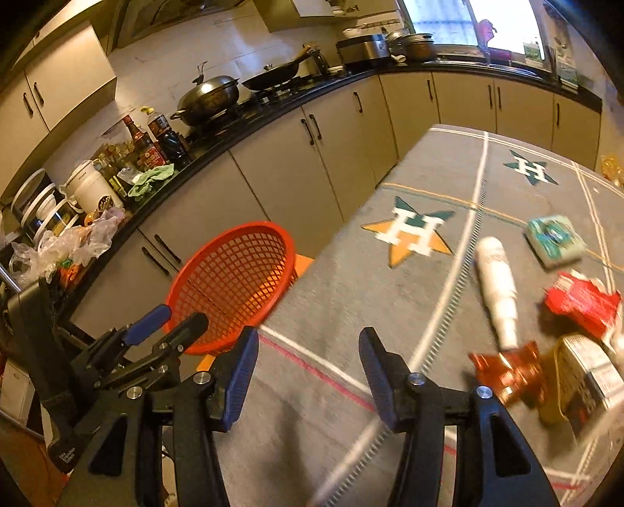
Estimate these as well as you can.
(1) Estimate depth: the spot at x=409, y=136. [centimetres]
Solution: 131.9 cm
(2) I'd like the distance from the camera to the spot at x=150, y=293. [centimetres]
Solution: 65.7 cm
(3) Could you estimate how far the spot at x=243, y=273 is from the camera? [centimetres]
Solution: 40.0 cm
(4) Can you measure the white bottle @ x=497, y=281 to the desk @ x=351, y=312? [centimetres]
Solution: 12.9 cm
